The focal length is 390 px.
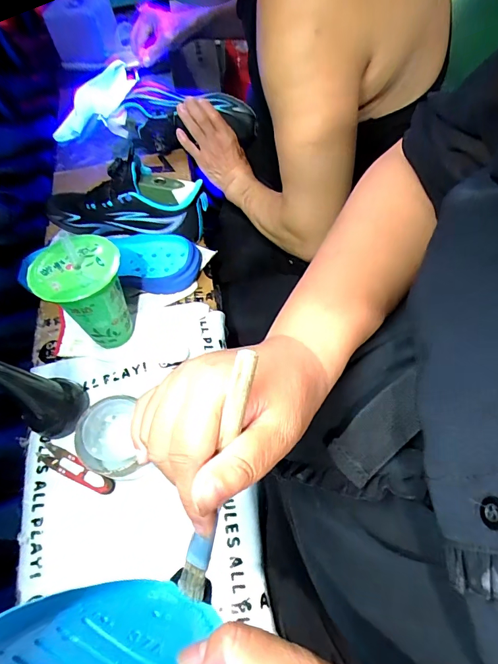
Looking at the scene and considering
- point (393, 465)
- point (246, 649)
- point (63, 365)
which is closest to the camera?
point (246, 649)

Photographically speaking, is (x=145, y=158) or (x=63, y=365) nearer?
(x=63, y=365)

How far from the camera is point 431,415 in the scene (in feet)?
0.641

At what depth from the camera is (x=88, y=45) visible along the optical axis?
0.876m

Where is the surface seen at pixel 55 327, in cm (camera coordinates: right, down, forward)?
(-26.9, -0.7, 54.5)

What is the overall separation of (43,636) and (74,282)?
0.318 m

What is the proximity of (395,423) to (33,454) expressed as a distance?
0.416 m

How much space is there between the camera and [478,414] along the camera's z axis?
174 millimetres

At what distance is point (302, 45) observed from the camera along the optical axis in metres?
0.443

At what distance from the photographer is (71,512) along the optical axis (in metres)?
0.423

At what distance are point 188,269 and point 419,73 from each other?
0.401 m

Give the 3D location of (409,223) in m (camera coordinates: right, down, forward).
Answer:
(0.116, -0.078, 0.282)

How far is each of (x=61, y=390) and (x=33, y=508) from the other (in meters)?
0.128

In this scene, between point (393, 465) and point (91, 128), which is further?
point (91, 128)

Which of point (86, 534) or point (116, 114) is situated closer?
point (86, 534)

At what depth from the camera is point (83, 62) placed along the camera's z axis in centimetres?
89.4

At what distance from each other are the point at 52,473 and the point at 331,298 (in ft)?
1.248

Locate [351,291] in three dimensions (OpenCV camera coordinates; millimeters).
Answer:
(69, -27, 262)

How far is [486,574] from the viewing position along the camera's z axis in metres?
0.151

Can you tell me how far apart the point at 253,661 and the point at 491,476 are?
0.436ft

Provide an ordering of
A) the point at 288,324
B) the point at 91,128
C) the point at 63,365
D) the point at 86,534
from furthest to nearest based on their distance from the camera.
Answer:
1. the point at 91,128
2. the point at 63,365
3. the point at 86,534
4. the point at 288,324

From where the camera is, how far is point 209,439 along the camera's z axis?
191 mm

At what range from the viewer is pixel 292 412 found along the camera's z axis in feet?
0.687
